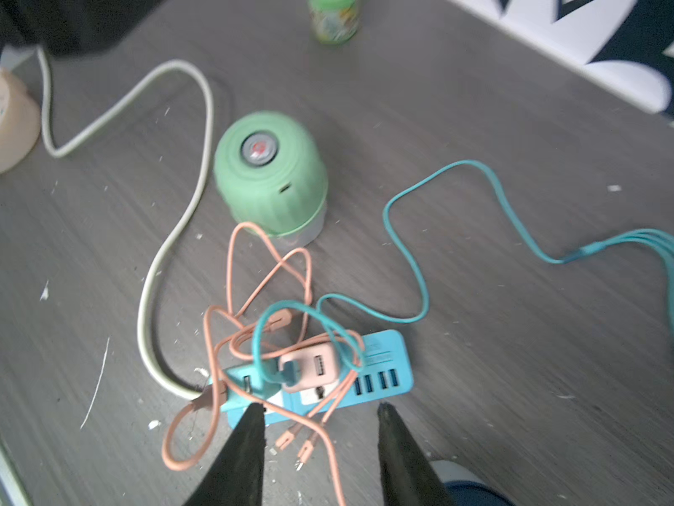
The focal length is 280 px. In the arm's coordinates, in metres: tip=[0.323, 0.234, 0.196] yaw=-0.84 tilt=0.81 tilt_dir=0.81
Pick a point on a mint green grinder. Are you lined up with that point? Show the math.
Mint green grinder: pixel (269, 165)
Going straight down, the gripper lands at: (350, 386)
Error right in the image ~ -0.054 m
Error up in the image ~ 0.141 m
Image right, in the arm's axes = (cos(yaw), sin(yaw)) = (cos(-0.84), sin(-0.84)) = (0.667, -0.745)
Image up, in the arm's axes = (-sin(yaw), cos(yaw)) = (0.745, 0.667)
Move = error right * image right + error up * image up = -0.054 * (0.667, -0.745) + 0.141 * (0.745, 0.667) = (0.069, 0.134) m
New position = tip + move = (0.323, 0.234) + (0.069, 0.134) = (0.392, 0.368) m
Length of the move = sqrt(0.069**2 + 0.134**2) = 0.151 m
Lined up (within 0.02 m)? 0.151 >= 0.02, so no
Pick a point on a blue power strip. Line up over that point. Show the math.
Blue power strip: pixel (384, 380)
Going straight down, the gripper lands at: (350, 386)
Error right in the image ~ 0.029 m
Error up in the image ~ 0.004 m
Image right, in the arm's axes = (cos(yaw), sin(yaw)) = (cos(-0.84), sin(-0.84)) = (0.667, -0.745)
Image up, in the arm's axes = (-sin(yaw), cos(yaw)) = (0.745, 0.667)
Move = error right * image right + error up * image up = 0.029 * (0.667, -0.745) + 0.004 * (0.745, 0.667) = (0.022, -0.019) m
New position = tip + move = (0.323, 0.234) + (0.022, -0.019) = (0.345, 0.215) m
Length of the move = sqrt(0.022**2 + (-0.019)**2) = 0.029 m
Lined up before moving (within 0.02 m)? 0.029 >= 0.02, so no
